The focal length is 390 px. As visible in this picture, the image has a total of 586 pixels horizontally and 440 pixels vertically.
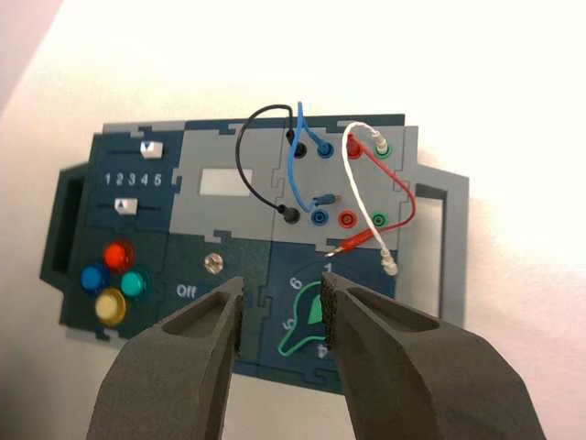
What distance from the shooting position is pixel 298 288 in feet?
1.010

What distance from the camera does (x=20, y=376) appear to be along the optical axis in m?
0.462

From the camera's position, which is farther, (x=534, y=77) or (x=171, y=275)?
(x=534, y=77)

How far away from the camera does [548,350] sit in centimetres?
33.5

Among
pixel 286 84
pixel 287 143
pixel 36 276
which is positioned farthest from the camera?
pixel 36 276

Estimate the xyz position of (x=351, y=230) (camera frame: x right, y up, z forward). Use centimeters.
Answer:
(4.4, -0.8, 30.6)

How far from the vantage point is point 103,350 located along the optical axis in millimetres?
438

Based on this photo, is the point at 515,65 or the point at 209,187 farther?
the point at 515,65

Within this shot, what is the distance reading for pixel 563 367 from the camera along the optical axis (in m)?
0.331

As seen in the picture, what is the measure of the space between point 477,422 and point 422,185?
24.7 cm

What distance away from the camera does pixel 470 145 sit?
1.245 ft

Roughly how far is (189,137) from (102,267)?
149 mm

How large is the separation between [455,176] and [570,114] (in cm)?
15.7

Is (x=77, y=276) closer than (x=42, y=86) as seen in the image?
Yes

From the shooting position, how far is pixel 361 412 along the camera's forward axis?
10.7 centimetres

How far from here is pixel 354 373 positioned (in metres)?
0.112

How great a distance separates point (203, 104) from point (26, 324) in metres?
0.363

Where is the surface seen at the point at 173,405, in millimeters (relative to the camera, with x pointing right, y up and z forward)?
(-21, -33, 67)

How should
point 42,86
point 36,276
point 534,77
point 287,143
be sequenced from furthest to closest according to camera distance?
point 42,86
point 36,276
point 534,77
point 287,143

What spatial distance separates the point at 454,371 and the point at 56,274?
39.8 centimetres

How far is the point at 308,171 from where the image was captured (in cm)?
32.3

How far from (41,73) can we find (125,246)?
1.259 feet

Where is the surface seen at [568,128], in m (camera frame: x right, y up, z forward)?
(0.242, 0.081, 0.361)
